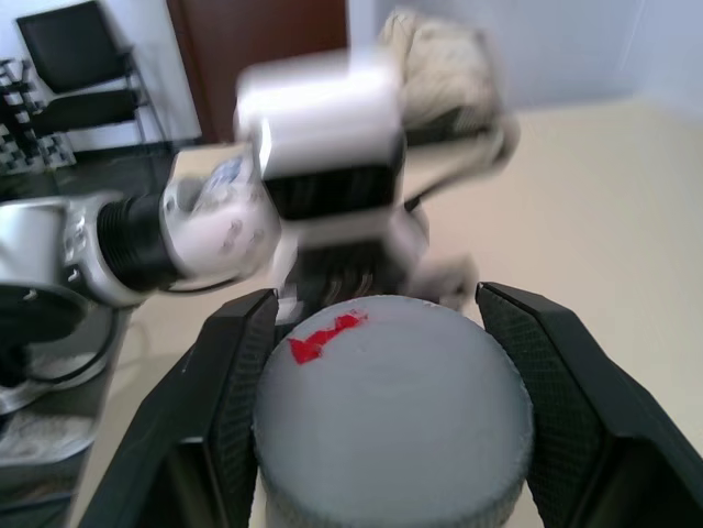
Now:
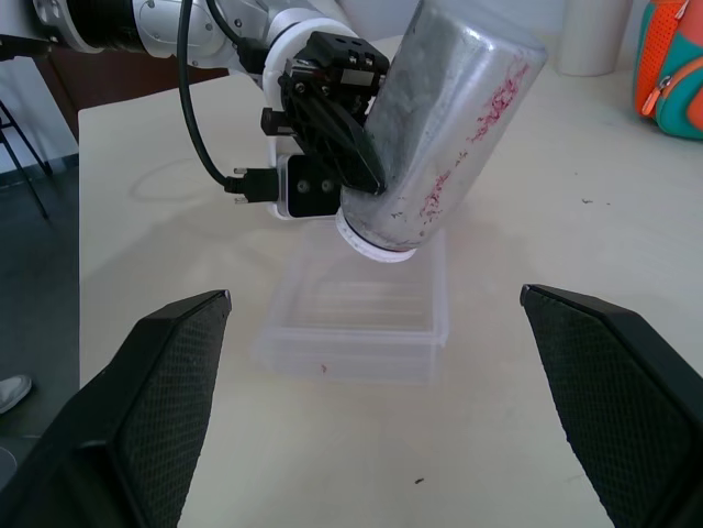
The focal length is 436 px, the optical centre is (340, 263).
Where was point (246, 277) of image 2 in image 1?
out of view
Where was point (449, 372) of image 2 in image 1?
out of view
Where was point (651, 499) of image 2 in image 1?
on the gripper
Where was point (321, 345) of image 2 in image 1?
out of view
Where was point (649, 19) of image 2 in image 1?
out of view
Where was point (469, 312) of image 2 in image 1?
out of view
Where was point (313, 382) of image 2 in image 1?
out of view
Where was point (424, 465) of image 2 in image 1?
out of view
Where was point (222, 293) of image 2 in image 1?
on the gripper
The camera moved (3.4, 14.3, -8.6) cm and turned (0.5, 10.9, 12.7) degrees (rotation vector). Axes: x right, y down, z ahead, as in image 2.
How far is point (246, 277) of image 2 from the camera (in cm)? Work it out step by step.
Match in image 1: out of view, so can't triangulate
Depth by eye: about 31.0 cm
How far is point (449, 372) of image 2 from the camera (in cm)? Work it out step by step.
Match in image 1: out of view, so can't triangulate
Depth by eye: about 22.5 cm
